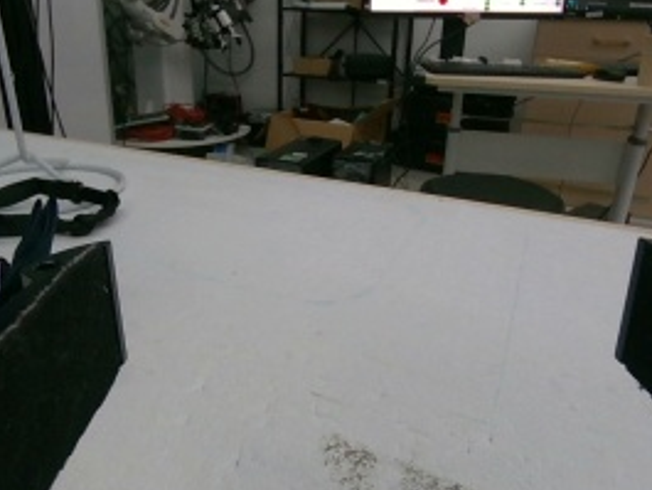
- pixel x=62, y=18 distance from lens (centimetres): 202
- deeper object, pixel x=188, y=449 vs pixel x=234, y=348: pixel x=234, y=348
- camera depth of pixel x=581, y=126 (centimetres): 232
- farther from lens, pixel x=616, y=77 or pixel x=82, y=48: pixel x=82, y=48
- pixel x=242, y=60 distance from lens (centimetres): 343
